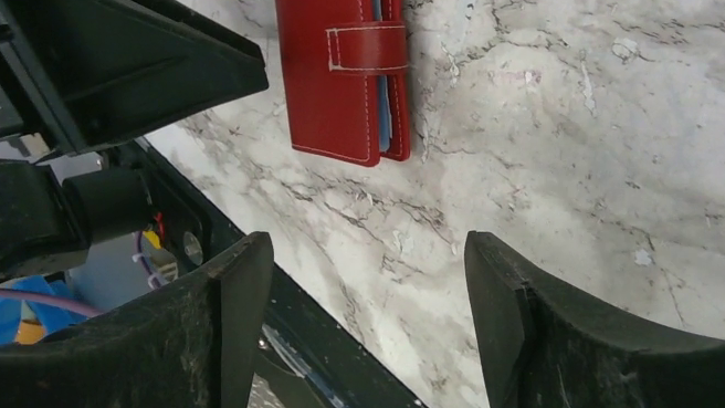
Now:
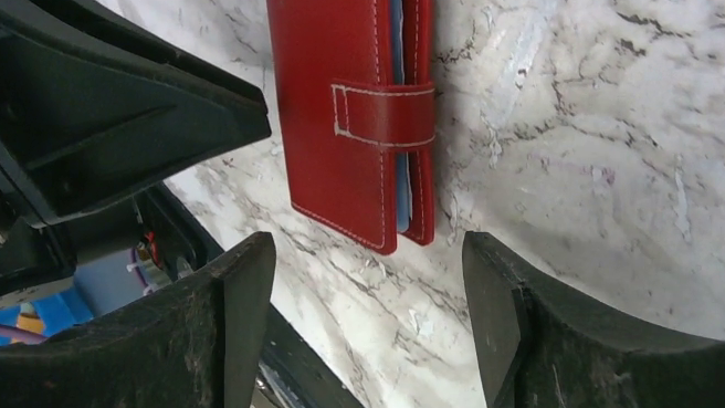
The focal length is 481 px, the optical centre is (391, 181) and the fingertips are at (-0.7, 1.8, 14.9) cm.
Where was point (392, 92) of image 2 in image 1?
[373, 26]
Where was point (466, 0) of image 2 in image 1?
out of view
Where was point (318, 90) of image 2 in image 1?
[315, 37]
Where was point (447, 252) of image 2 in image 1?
[422, 169]
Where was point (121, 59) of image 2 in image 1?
[145, 13]
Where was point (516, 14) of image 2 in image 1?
out of view
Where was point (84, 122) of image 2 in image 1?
[113, 65]
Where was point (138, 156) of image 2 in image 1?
[156, 100]
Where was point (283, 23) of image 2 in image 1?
out of view
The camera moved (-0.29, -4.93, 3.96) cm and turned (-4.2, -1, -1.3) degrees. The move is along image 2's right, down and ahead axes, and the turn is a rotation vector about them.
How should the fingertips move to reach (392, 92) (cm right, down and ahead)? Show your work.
Same point in image 1: (373, 26)
Lens distortion: small
Without the rotation = (373, 26) rotated by (4.2, 1, 1.3) degrees = (385, -14)
Parallax in y = -14 - 92 = -106 px
Pixels from centre = -14 - 181 = -195 px
Depth = (focal length * move down - pixels from centre * move ahead) / parallax = (481 * (-4.93) - (-195) * 3.96) / (-106) = (-2371.33 - (-772.2)) / (-106) = -1599.13 / (-106) = 15.1 cm
Right of the camera = (x - centre x) * depth / focal length = (392 - 391) * 15.1 / 481 = 0.0 cm
Down from the camera = (y - centre y) * depth / focal length = (92 - 181) * 15.1 / 481 = -2.8 cm
Offset = (right, down, depth) - fingertips = (0.0, -2.8, 15.1) - (-0.7, 1.8, 14.9) = (0.7, -4.6, 0.2) cm
Would closing now pinch that exact spot? no
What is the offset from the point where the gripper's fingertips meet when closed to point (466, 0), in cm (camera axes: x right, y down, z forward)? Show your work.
Same point in image 1: out of view, so can't triangulate
Depth ~ 14.7 cm
Right of the camera = (x - centre x) * depth / focal length = (466 - 391) * 14.7 / 481 = 2.3 cm
Down from the camera = (y - centre y) * depth / focal length = (0 - 181) * 14.7 / 481 = -5.5 cm
Offset = (right, down, depth) - fingertips = (2.3, -5.5, 14.7) - (-0.7, 1.8, 14.9) = (3.0, -7.3, -0.2) cm
Would closing now pinch that exact spot? no
